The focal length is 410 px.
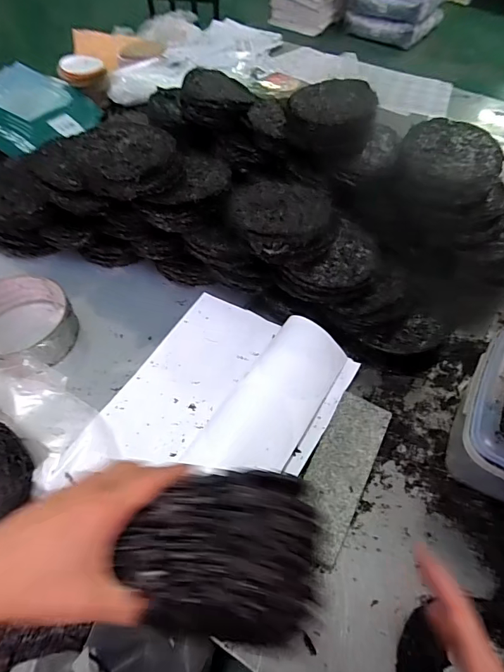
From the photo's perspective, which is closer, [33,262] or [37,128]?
[33,262]

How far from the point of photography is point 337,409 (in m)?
0.782

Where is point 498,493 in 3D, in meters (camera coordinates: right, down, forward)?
(0.389, 0.248, 0.646)

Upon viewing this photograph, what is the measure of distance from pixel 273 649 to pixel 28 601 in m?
0.478

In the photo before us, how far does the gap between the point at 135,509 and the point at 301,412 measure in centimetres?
49.0

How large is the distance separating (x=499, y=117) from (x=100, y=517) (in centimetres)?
183.0

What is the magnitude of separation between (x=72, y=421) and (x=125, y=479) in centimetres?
50.5

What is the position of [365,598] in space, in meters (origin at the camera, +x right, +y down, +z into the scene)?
(0.175, 0.403, 0.629)

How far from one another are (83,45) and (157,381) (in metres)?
1.629

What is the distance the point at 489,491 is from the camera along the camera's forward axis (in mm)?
661

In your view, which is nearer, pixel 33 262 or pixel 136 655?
pixel 136 655

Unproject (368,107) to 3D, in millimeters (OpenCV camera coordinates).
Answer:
(266, -523, 939)

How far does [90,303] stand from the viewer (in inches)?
37.28

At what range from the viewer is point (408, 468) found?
2.449 ft

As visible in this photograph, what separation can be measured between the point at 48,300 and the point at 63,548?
0.769 m

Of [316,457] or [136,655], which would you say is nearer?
[136,655]

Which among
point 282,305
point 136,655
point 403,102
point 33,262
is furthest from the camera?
point 403,102

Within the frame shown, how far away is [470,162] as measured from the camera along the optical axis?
86.0 cm

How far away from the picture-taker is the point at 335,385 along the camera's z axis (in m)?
0.819

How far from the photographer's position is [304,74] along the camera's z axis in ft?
5.306

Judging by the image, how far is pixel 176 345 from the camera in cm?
85.9

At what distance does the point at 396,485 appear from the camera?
2.390ft

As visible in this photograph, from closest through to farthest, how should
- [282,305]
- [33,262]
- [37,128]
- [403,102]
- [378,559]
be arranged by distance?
1. [378,559]
2. [282,305]
3. [33,262]
4. [37,128]
5. [403,102]
